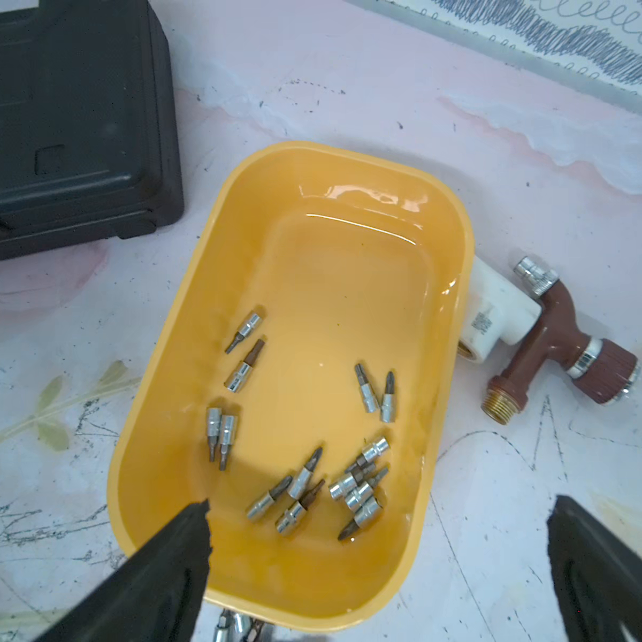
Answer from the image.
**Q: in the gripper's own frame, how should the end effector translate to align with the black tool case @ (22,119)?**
For a straight-on approach to the black tool case, shift the end effector 238 mm to the left and 89 mm up.

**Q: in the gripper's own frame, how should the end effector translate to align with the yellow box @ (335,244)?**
For a straight-on approach to the yellow box, shift the end effector 34 mm to the left and 6 mm up.

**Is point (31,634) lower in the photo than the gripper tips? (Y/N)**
Y.

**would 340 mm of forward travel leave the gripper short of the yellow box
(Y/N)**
N

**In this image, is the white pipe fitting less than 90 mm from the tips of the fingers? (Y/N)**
N

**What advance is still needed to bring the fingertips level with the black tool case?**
The approach-axis offset between the TCP and the black tool case is 203 mm.

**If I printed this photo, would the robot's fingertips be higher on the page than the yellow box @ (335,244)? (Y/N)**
N.

